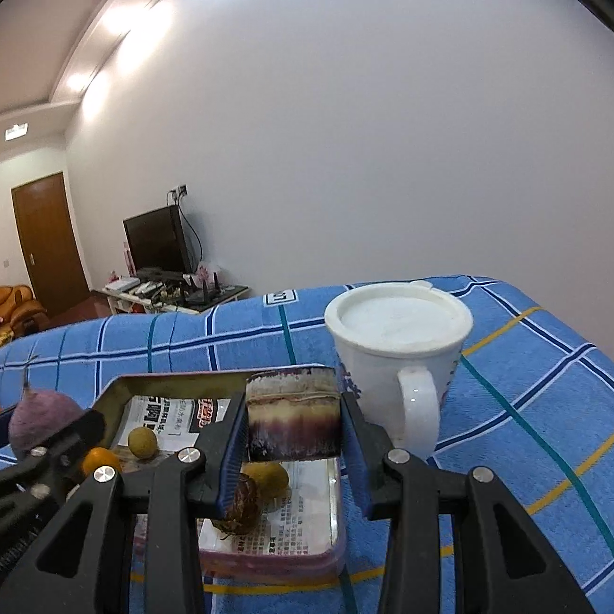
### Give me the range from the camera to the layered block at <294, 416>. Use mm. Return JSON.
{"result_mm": 96}

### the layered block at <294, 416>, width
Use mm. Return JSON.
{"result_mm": 34}

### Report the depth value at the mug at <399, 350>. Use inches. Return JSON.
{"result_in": 5.7}

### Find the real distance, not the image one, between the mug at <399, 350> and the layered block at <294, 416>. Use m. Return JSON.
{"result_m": 0.077}

